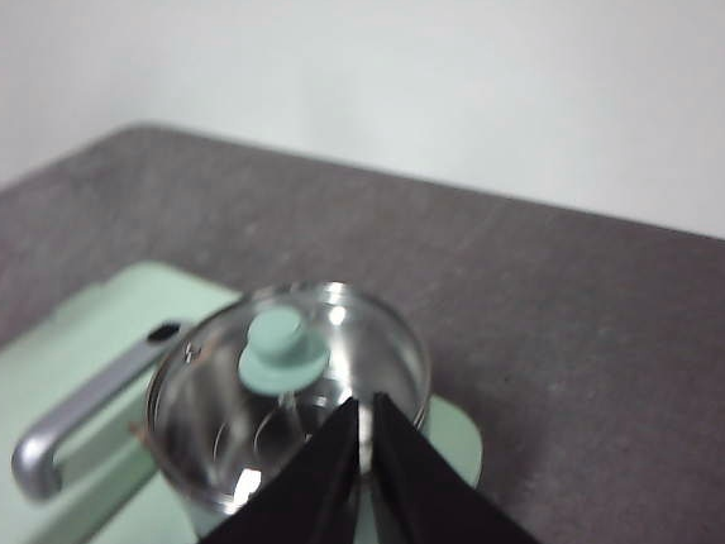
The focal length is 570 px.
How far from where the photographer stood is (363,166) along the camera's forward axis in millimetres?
831

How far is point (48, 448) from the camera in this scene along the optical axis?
0.324 metres

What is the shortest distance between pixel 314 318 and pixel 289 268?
10.91 inches

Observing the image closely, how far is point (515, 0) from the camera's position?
589 millimetres

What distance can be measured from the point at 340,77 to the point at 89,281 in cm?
40.6

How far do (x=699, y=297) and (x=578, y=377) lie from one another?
0.547ft

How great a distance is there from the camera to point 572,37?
0.580m

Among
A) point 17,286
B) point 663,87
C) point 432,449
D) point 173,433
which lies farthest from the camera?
point 17,286

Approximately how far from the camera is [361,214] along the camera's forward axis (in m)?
0.726

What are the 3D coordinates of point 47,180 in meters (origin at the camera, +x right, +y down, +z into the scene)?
(-0.483, -0.141, 0.881)

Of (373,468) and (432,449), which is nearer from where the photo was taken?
(432,449)

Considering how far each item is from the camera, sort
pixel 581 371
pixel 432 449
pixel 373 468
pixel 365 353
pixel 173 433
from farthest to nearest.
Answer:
pixel 581 371 → pixel 365 353 → pixel 173 433 → pixel 373 468 → pixel 432 449

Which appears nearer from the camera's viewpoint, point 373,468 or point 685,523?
point 373,468

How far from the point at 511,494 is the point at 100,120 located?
1052mm

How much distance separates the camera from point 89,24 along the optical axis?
96.8cm

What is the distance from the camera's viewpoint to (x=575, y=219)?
2.216 feet

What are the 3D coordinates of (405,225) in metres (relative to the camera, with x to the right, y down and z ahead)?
(0.053, -0.057, 0.698)

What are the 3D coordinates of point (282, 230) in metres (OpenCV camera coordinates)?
(-0.099, -0.051, 0.711)

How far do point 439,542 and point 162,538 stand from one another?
32.8 centimetres

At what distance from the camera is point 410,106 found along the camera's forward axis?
73.2 cm

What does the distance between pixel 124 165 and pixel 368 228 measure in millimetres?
446

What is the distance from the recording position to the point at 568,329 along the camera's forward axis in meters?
0.532
